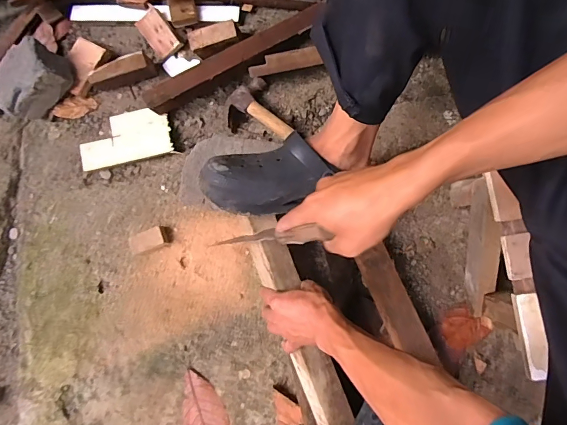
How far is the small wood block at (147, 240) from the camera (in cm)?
74.4
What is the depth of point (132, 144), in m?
0.78
